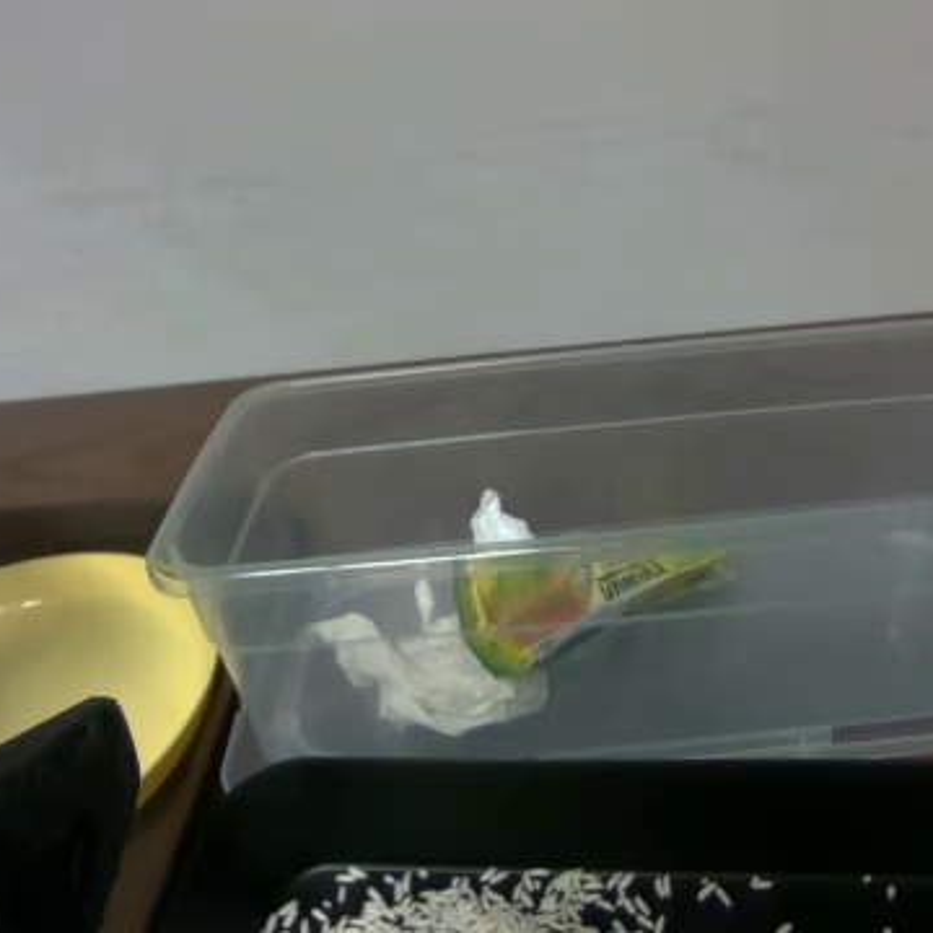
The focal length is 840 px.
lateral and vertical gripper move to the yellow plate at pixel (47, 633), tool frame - Left by 22.3 cm, down by 15.8 cm.
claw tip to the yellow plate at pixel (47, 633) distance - 36.4 cm.
